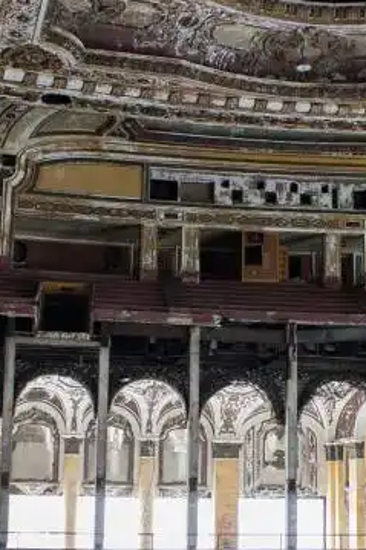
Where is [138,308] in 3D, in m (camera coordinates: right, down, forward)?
(-0.92, 0.70, 22.73)

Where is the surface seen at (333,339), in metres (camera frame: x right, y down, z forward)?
(3.47, 1.49, 24.97)

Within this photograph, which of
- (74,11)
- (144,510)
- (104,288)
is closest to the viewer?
(74,11)

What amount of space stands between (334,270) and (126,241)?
15.8 ft

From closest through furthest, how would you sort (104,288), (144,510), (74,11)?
(74,11)
(104,288)
(144,510)

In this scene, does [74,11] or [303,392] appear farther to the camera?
[303,392]

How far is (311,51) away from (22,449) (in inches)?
751

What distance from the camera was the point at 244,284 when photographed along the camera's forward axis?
2393 centimetres

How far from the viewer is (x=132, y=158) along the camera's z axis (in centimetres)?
2414

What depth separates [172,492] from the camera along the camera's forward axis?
34897 mm

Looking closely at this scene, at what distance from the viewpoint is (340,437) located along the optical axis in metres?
31.9

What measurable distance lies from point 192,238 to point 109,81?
531 cm

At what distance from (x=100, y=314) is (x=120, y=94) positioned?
4.74 metres

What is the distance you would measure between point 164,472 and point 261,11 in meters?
21.4

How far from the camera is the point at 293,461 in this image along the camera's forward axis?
23.3 metres

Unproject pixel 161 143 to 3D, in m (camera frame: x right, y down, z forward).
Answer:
(-0.46, -2.87, 23.75)

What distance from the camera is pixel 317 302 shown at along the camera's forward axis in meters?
23.8

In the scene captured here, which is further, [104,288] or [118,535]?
[118,535]

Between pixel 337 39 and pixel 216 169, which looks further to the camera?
pixel 216 169

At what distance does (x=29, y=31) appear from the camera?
1863 centimetres

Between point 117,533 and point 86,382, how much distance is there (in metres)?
13.4

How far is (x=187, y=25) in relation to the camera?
19.3m

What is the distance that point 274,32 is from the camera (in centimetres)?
1964
